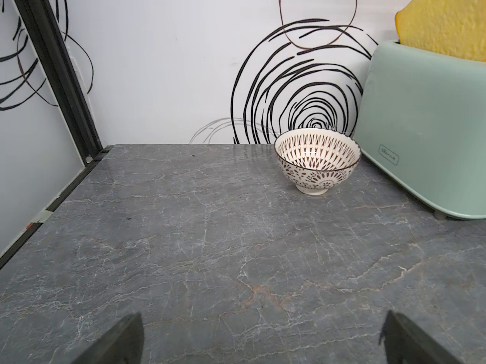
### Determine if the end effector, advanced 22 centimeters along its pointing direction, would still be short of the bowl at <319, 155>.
yes

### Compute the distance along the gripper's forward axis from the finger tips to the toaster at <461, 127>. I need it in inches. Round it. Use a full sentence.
The approach-axis offset between the TCP and the toaster at <461, 127> is 8 inches.

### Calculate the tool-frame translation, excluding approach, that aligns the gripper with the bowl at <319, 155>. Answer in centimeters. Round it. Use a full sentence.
To center the bowl at <319, 155> on the tool axis, the gripper moves 9 centimeters to the right and 6 centimeters down.

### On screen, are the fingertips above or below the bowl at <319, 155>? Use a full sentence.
In the shot, the fingertips are below the bowl at <319, 155>.

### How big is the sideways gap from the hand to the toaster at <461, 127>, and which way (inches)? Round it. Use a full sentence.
Measured sideways from the fingers, the position of the toaster at <461, 127> is 8 inches to the right.

